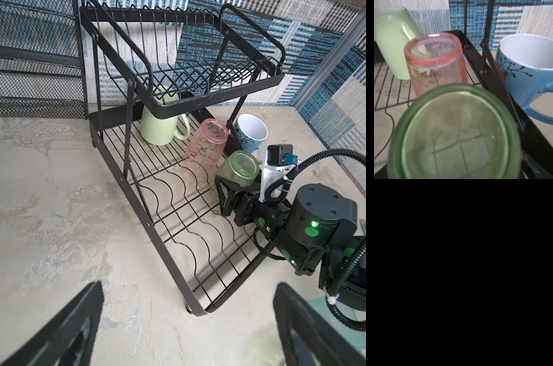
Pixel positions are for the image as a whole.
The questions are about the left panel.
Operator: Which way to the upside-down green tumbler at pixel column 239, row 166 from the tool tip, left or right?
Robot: right
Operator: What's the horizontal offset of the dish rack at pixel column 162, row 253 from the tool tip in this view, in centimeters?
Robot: 4.4 cm left
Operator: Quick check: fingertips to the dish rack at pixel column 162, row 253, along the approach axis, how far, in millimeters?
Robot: 187 mm
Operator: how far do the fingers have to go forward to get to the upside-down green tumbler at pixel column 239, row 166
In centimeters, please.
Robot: 30.2 cm
